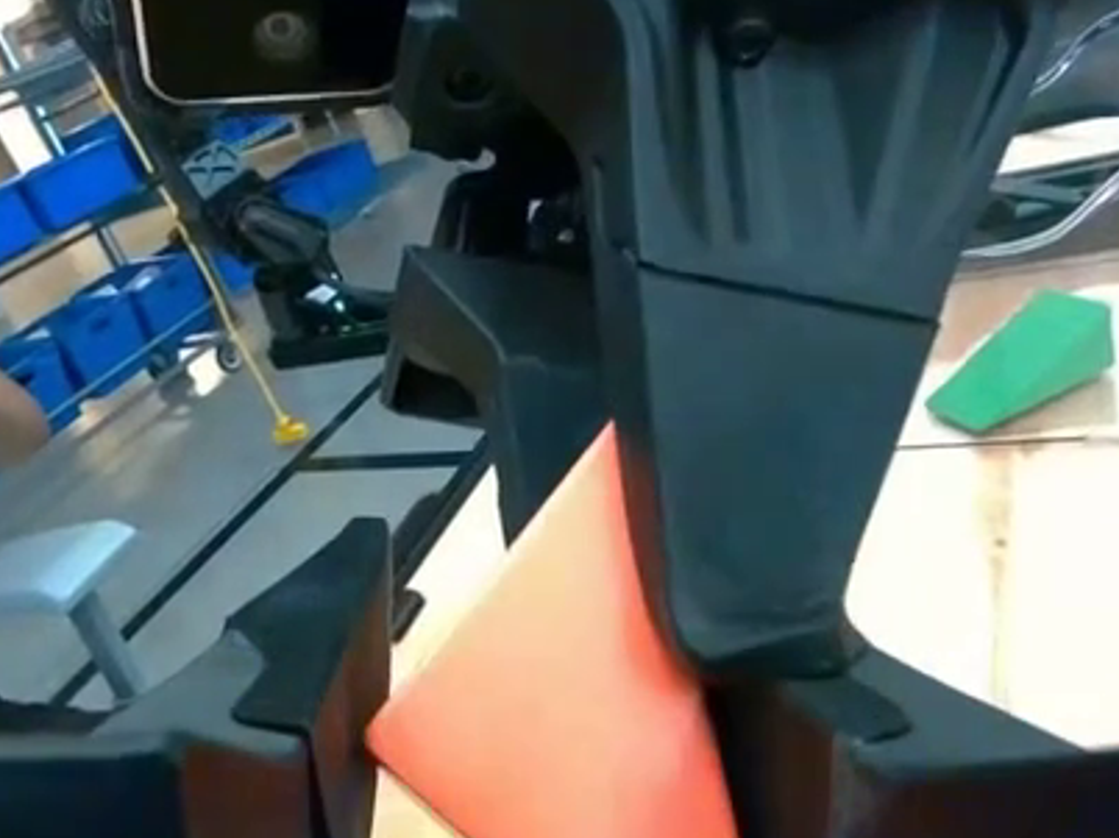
If the image were spun half a turn in its own plane, would the orange block at [538, 733] lie to the right or left of the green block at [1039, 357]?
1: right
2: left
Answer: 1
Moving from the orange block at [538, 733] to the green block at [1039, 357], does the horizontal pixel coordinate increase?
1: yes
2: no
Answer: 1
